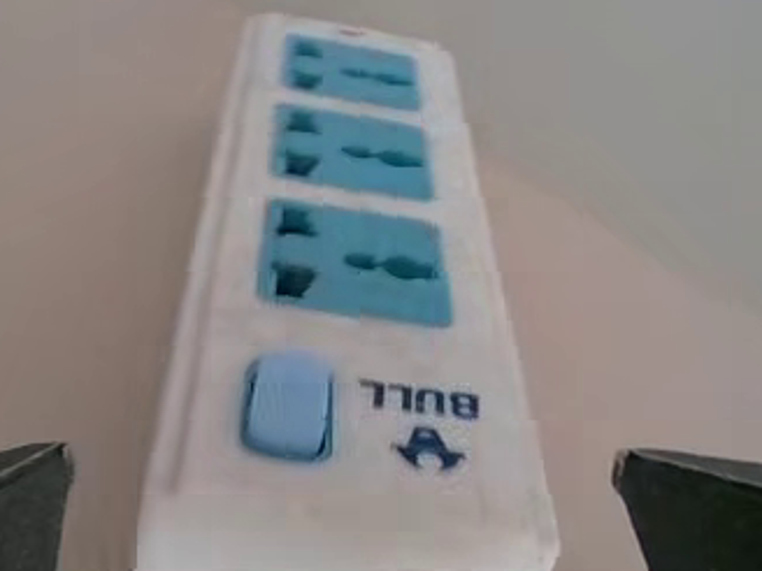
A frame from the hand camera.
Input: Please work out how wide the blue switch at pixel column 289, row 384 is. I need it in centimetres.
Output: Roughly 1.3 cm.
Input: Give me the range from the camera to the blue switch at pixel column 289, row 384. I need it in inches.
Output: Roughly 5.3 in.
